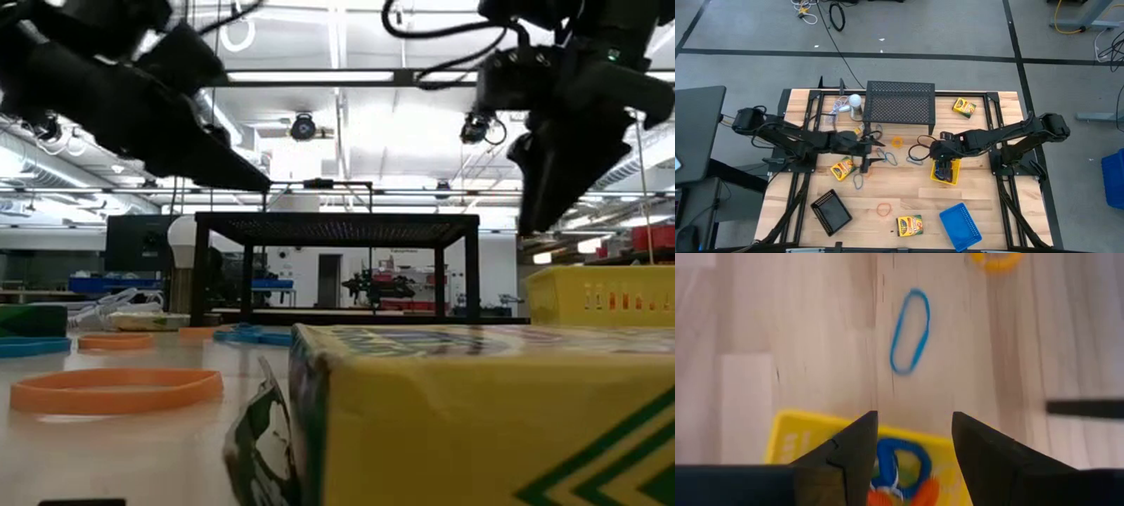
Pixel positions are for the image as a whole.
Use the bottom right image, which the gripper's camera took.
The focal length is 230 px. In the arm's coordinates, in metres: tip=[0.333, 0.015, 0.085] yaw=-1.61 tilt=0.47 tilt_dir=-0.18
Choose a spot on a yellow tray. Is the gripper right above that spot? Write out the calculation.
Yellow tray: pixel (802, 442)
Spot straight below the gripper: (902, 412)
Offset right in the image ≈ -0.079 m
Offset up in the image ≈ -0.023 m
Image right, in the arm's axes = (cos(yaw), sin(yaw)) = (cos(-1.61), sin(-1.61)) = (-0.039, -0.999)
Image up, in the arm's axes = (-sin(yaw), cos(yaw)) = (0.999, -0.039)
Move = offset right × image right + offset up × image up = -0.079 × (-0.039, -0.999) + (-0.023) × (0.999, -0.039) = (-0.020, 0.080) m
Goal = tip + move = (0.333, 0.015) + (-0.020, 0.080) = (0.313, 0.095) m
Distance to move = √((-0.020)² + 0.080²) = 0.082 m
Lined up (within 0.02 m)? 0.082 ≥ 0.02, so no
